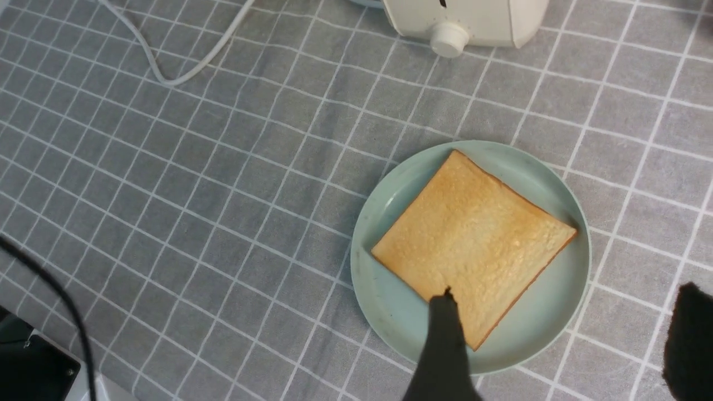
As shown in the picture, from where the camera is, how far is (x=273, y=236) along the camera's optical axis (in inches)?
19.05

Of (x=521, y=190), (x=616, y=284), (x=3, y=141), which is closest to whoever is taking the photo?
(x=616, y=284)

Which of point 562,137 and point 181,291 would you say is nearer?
point 562,137

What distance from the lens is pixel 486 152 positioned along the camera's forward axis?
1.385 ft

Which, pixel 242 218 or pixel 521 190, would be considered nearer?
pixel 521 190

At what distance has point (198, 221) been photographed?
519mm

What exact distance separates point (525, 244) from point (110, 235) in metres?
0.44

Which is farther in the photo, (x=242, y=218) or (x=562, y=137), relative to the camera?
(x=242, y=218)

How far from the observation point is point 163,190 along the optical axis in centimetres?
54.7

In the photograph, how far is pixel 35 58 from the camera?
27.42 inches

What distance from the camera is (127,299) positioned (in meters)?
0.52

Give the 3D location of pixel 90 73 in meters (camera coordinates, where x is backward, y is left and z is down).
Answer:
(-0.647, 0.352, -0.174)

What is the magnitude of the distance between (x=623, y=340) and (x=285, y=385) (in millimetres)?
270

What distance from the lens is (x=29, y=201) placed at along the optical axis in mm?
616

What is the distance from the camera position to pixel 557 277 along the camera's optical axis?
0.38m

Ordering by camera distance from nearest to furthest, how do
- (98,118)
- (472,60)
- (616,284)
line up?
1. (616,284)
2. (472,60)
3. (98,118)

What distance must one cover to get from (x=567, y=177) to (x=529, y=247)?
69 mm

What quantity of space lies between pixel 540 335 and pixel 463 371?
31.4 cm

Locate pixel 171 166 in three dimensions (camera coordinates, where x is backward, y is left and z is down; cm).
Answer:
(-55.2, 21.3, -4.7)

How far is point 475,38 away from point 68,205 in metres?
0.49

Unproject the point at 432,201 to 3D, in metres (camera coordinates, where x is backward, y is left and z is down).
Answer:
(-0.412, -0.053, -0.006)

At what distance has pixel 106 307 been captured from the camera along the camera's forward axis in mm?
529

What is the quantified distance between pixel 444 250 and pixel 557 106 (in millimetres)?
157
